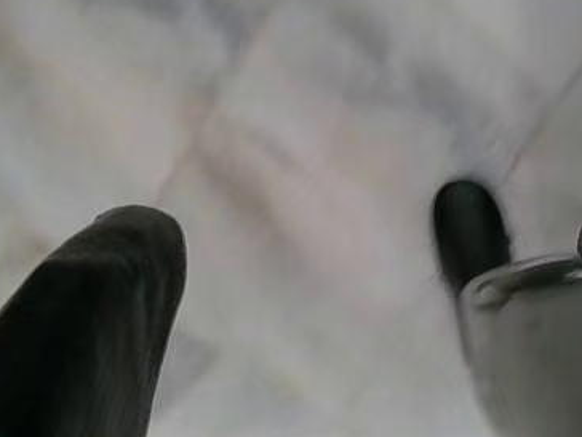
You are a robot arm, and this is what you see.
depth of pixel (x=82, y=76)
683 mm
please estimate depth for pixel (x=354, y=250)
642 mm
What's the depth to pixel (x=253, y=322)?
665 mm
Checking: how far is pixel (x=194, y=410) from my camera right now?
681 mm
For this image, determine the depth of pixel (x=191, y=165).
667 mm
Where along the depth axis is pixel (x=438, y=60), counting from the camera?
618 mm
How far away does pixel (x=229, y=413) sit from the point where this was shot?
674 mm
